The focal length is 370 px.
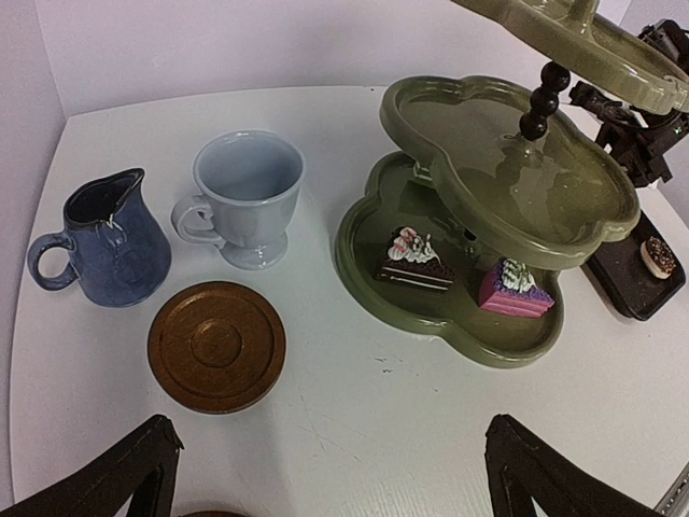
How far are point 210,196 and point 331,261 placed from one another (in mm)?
138

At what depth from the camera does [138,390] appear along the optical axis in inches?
9.47

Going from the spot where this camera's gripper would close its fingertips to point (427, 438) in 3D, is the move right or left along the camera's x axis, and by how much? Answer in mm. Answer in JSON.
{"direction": "right", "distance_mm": 73}

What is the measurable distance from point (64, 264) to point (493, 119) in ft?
1.427

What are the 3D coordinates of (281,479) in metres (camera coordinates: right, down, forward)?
(-0.037, 0.159, 0.221)

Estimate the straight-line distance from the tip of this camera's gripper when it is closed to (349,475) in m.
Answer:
0.175

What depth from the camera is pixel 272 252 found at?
32.1 centimetres

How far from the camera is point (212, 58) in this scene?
0.468 m

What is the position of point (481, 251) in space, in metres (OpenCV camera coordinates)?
(0.158, 0.000, 0.371)

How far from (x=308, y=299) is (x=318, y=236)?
0.071 m

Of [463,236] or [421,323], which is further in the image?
[463,236]

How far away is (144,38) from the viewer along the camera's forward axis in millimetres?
403

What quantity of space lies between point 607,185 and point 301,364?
31.0 cm

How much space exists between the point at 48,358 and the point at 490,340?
1.270ft

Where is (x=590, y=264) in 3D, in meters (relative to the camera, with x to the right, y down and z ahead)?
(0.330, 0.016, 0.393)

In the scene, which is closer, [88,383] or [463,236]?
[88,383]

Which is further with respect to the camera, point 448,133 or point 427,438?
point 448,133

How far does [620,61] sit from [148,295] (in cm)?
36.2

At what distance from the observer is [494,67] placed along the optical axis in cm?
62.8

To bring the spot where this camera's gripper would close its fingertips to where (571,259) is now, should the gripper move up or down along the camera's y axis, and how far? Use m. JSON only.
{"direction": "up", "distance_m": 0.048}

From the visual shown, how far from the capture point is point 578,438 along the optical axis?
26.1cm

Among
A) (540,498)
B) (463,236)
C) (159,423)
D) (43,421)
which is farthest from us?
(463,236)

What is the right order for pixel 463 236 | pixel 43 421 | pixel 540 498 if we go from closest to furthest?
1. pixel 540 498
2. pixel 43 421
3. pixel 463 236

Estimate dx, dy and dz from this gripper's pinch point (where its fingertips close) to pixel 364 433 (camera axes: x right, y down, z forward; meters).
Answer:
(0.023, 0.083, 0.158)

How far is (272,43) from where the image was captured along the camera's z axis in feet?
1.575

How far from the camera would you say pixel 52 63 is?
364mm

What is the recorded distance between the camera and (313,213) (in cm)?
37.5
